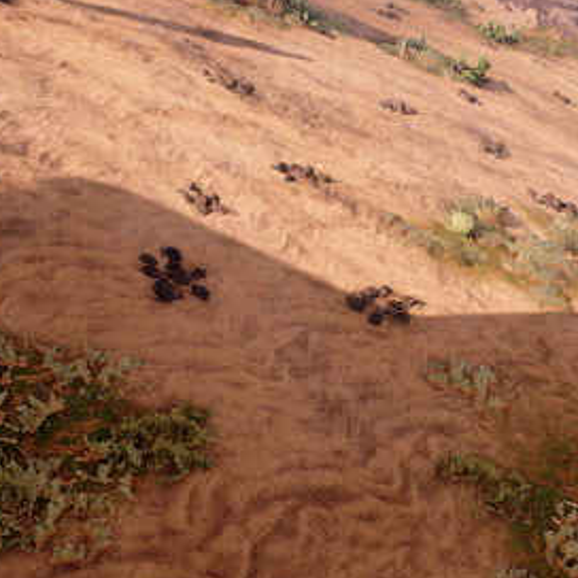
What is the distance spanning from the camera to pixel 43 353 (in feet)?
15.7

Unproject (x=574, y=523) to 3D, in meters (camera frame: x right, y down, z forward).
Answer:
(2.11, 1.72, 4.56)

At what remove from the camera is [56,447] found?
162 inches

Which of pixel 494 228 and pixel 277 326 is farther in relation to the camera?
pixel 494 228

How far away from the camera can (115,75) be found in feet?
32.0

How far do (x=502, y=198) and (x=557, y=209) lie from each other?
102 centimetres

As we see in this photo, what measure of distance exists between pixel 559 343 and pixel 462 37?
16.7 metres

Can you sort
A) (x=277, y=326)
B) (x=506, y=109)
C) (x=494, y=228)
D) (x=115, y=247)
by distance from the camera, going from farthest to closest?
(x=506, y=109) → (x=494, y=228) → (x=115, y=247) → (x=277, y=326)

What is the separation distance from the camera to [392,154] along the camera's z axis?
1047cm

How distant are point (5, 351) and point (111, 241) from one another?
1.86 meters

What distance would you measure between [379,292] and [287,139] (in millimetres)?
3606

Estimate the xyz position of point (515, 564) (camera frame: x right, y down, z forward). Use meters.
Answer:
(1.51, 1.83, 4.13)

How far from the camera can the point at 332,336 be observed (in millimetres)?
5917

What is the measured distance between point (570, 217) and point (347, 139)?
3.58 metres

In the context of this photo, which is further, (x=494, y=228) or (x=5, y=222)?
(x=494, y=228)

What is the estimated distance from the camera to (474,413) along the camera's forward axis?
18.0 ft

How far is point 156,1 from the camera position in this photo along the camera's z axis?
13726 mm

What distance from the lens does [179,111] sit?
9365mm

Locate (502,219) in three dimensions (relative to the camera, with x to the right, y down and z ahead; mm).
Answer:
(3022, -934, 9502)

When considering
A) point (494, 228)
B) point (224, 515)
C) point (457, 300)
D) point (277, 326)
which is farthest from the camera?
point (494, 228)

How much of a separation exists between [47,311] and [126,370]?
78 centimetres

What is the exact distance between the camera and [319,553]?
3.88 m

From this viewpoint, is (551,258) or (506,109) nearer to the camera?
(551,258)
